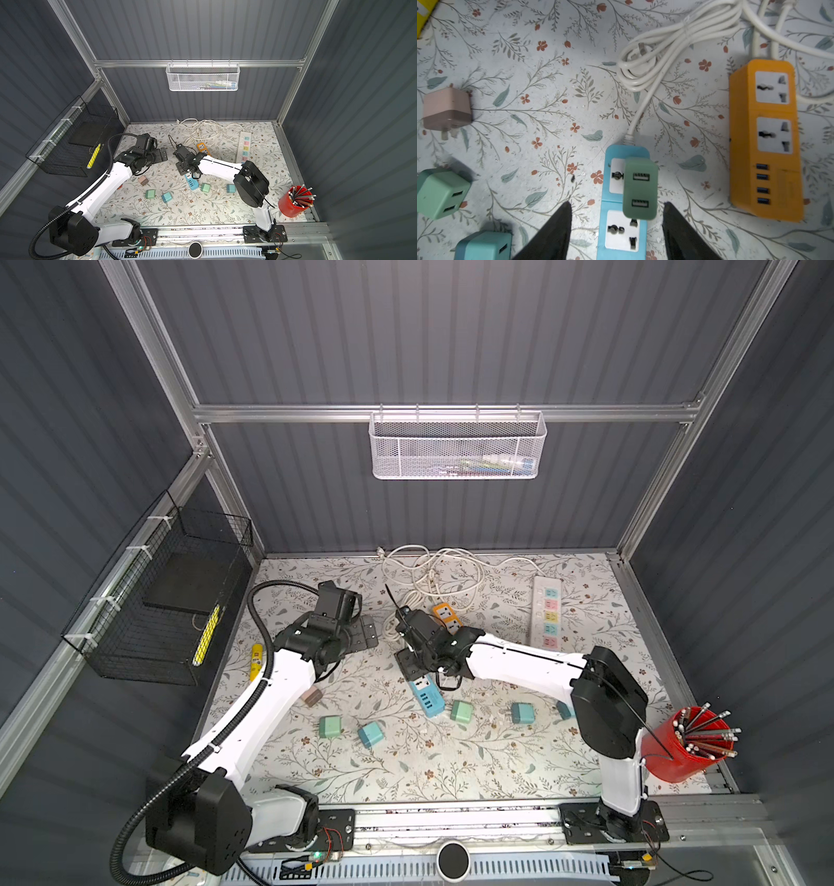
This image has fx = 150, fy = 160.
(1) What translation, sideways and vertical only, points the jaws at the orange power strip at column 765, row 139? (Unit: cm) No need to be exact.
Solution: right 16cm / up 1cm
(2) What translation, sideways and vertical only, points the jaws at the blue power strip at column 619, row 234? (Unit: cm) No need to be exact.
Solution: right 0cm / down 7cm
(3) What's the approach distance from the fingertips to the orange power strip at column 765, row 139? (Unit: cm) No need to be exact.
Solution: roughly 7cm
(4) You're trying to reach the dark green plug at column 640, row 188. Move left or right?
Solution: right
